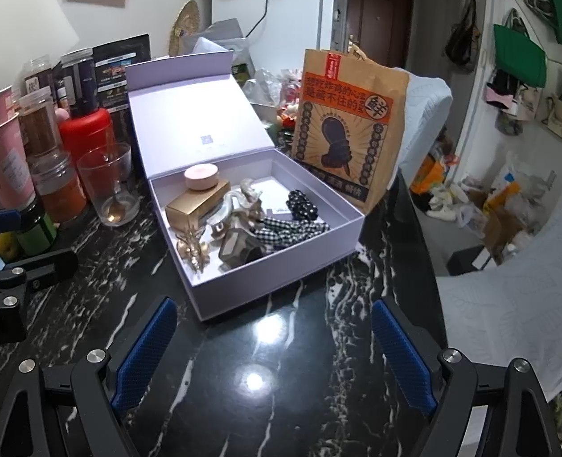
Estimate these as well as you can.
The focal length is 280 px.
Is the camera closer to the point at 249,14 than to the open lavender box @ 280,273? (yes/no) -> No.
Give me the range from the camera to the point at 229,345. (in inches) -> 9.9 in.
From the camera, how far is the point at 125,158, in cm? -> 32.5 cm.
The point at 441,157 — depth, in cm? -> 171.3 cm.
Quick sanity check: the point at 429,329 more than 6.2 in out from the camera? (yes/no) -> Yes.
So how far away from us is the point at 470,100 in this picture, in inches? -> 56.3 in.
